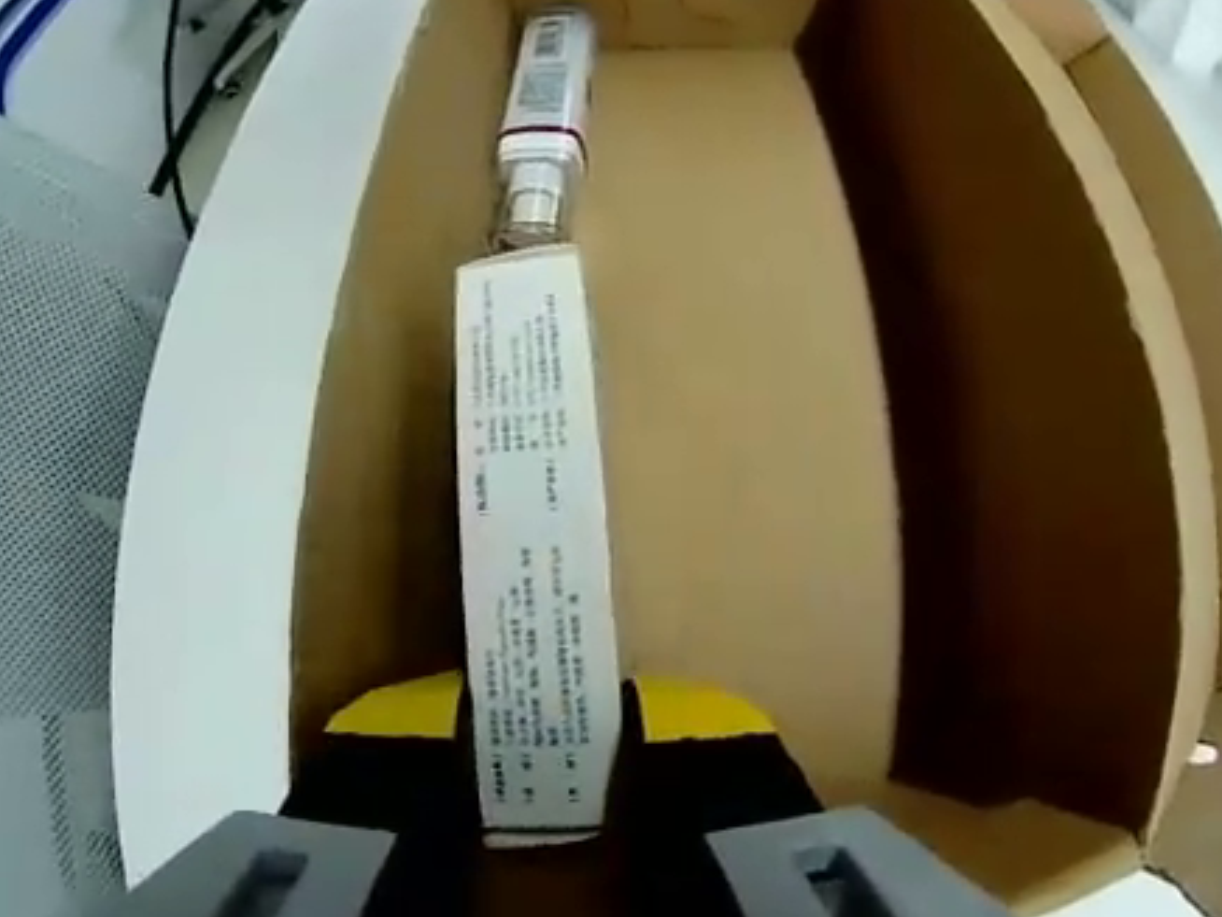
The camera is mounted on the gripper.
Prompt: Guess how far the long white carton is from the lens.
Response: That's 10.4cm.

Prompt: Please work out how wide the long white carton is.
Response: Around 2.6cm, I'd say.

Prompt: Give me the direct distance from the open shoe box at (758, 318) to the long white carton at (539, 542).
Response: approx 11.3cm

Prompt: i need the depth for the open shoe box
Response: That's 17.7cm.

